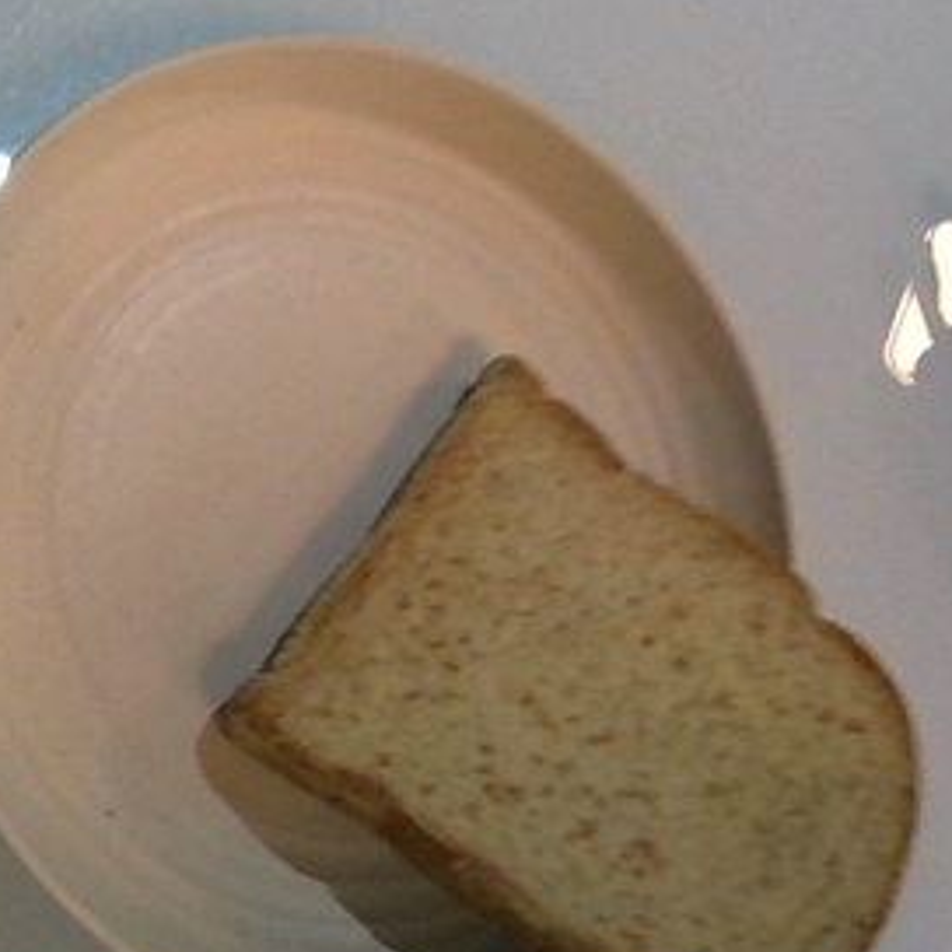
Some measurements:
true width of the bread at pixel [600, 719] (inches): 5.4
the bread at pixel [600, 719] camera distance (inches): 12.0
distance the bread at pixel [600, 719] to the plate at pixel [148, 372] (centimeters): 12.7
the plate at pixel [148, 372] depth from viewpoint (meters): 0.319
